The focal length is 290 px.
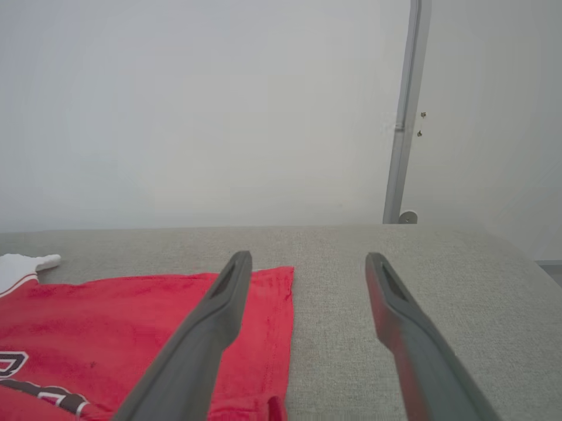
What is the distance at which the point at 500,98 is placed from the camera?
0.50 meters

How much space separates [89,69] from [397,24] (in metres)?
0.52

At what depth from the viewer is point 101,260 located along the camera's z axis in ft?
1.22

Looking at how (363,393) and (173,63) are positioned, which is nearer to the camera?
(363,393)

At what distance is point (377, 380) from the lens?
21.0cm

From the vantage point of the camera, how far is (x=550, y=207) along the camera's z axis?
0.60m

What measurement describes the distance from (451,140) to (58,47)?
71.9cm

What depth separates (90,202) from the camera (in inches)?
25.39

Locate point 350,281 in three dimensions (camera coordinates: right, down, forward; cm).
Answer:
(7.3, 7.5, 29.9)

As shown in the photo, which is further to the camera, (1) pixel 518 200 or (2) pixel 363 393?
(1) pixel 518 200

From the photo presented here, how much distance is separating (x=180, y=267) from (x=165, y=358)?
292 millimetres

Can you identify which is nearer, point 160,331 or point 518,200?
point 160,331

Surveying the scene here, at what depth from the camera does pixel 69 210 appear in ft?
2.14

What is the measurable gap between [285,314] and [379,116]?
399 mm

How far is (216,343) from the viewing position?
0.08 m

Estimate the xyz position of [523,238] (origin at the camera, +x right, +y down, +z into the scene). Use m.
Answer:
(0.583, 0.069, 0.644)

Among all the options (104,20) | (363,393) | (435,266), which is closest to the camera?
(363,393)

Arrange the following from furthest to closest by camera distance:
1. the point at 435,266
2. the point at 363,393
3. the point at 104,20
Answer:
the point at 104,20
the point at 435,266
the point at 363,393

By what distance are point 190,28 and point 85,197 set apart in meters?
0.42

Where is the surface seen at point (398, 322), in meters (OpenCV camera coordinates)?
(0.032, 0.031, 0.076)

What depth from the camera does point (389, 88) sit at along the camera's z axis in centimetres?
48.3

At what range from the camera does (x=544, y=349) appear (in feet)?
0.71

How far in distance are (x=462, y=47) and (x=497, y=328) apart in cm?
46.0
